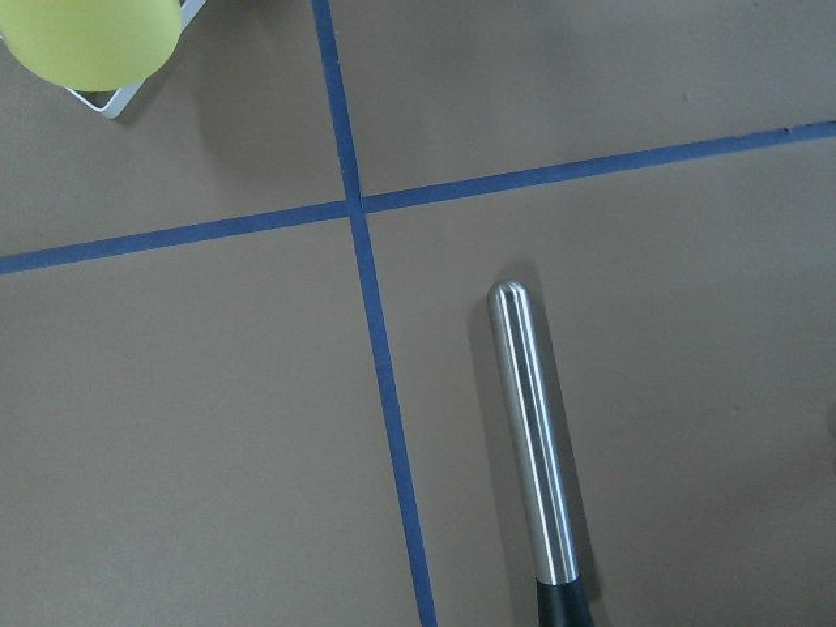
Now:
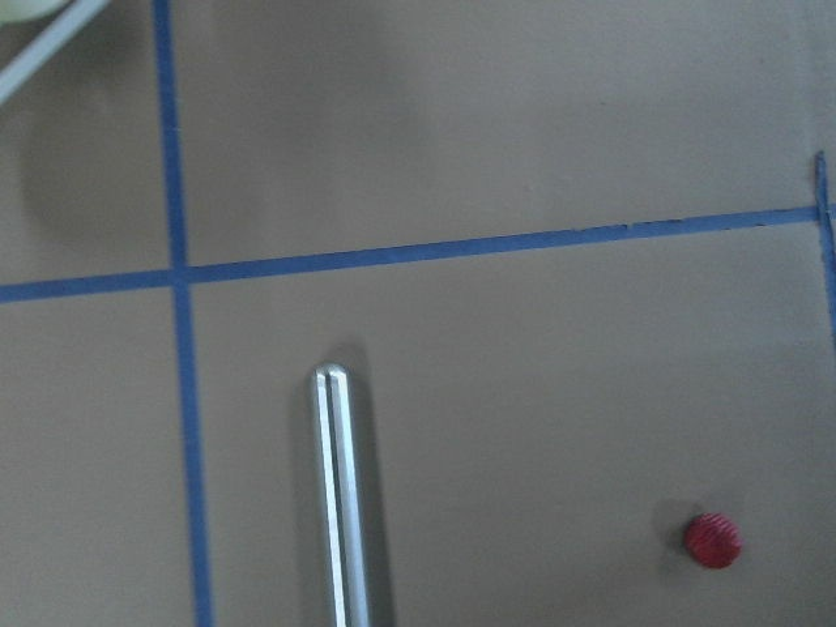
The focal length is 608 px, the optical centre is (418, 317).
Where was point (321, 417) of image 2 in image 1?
[505, 333]
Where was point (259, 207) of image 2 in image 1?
[425, 133]
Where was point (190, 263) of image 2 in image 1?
[363, 193]
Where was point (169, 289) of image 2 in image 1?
[346, 219]
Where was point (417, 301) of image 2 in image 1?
[583, 216]
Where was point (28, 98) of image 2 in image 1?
[197, 41]
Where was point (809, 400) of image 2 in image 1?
out of view
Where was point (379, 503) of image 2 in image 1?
[559, 414]
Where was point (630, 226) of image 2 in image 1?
[791, 130]
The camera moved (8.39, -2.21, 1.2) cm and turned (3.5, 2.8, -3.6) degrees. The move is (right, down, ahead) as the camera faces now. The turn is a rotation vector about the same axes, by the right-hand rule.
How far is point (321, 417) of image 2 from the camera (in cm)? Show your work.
Same point in image 1: (505, 333)
Lens distortion: small
Without the rotation = (505, 333) rotated by (-3.5, -2.8, 3.6) degrees = (473, 375)
Shift in x = 473 - 321 = 152 px
Pixels from centre = 473 - 418 = 55 px
Depth = (focal length · move right - pixels from centre · move ahead) / shift = (608 · 8.39 - 55 · 1.2) / 152 = (5101.12 - 66) / 152 = 5035.12 / 152 = 33.1 cm
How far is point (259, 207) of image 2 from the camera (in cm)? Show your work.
Same point in image 1: (425, 133)
Lens distortion: small
Without the rotation = (425, 133) rotated by (-3.5, -2.8, 3.6) degrees = (406, 173)
Shift in x = 406 - 259 = 147 px
Pixels from centre = 406 - 418 = -12 px
Depth = (focal length · move right - pixels from centre · move ahead) / shift = (608 · 8.39 - (-12) · 1.2) / 147 = (5101.12 - (-14.4)) / 147 = 5115.52 / 147 = 34.8 cm
